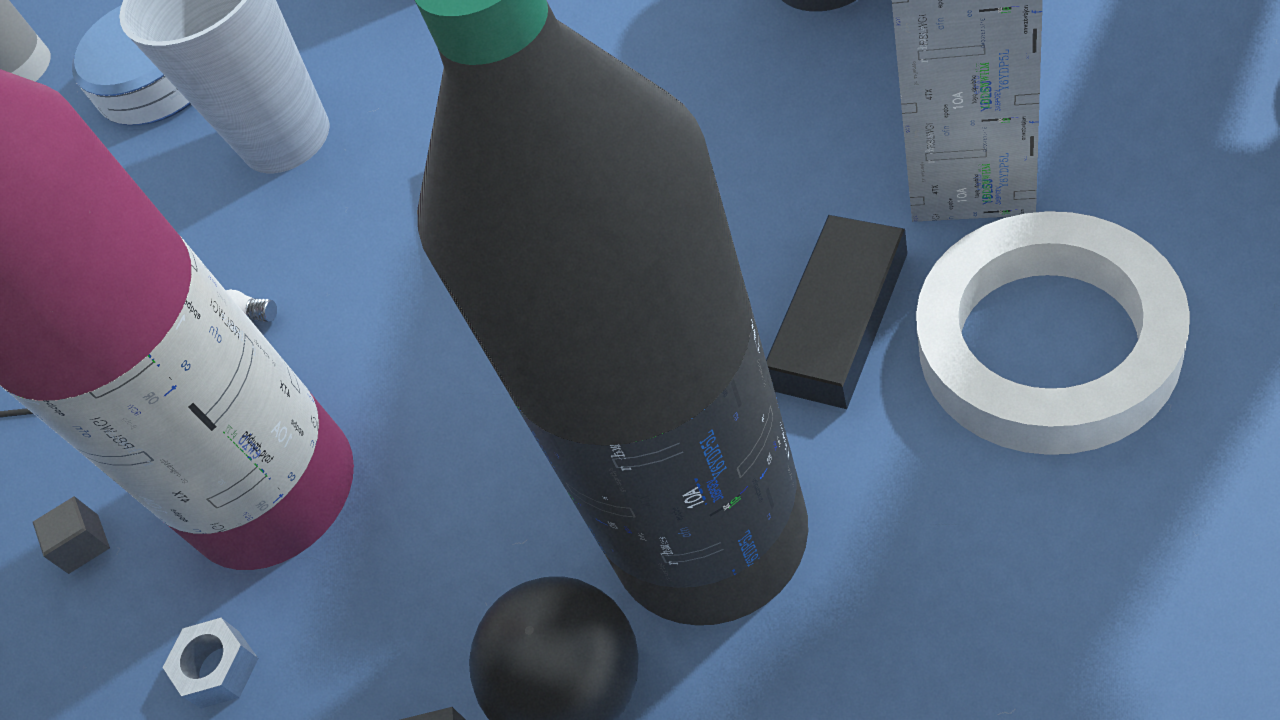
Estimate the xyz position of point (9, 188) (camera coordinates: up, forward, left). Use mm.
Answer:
(55, 420, 204)

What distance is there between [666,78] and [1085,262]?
0.261 meters

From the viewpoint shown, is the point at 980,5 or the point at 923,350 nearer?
the point at 980,5

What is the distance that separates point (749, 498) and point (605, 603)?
0.248 feet

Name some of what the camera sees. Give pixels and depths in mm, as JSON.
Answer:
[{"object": "ball", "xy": [554, 654], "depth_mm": 481}]

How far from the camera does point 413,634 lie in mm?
571

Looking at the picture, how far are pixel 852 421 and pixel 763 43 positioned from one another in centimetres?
25.0

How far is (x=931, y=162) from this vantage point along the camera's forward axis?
1.947 ft

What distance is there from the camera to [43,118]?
17.09 inches

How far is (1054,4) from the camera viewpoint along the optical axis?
2.257 ft

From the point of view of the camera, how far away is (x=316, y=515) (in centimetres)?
60.1

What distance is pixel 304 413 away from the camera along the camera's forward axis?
0.583 meters

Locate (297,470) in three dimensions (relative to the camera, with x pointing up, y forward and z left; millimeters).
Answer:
(-49, 579, 153)

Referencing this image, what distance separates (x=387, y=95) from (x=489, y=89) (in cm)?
46.8

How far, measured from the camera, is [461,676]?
1.821 ft

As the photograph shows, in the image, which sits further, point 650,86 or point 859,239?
point 859,239

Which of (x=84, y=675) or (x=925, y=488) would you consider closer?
(x=925, y=488)

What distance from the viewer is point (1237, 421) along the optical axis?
1.763 ft
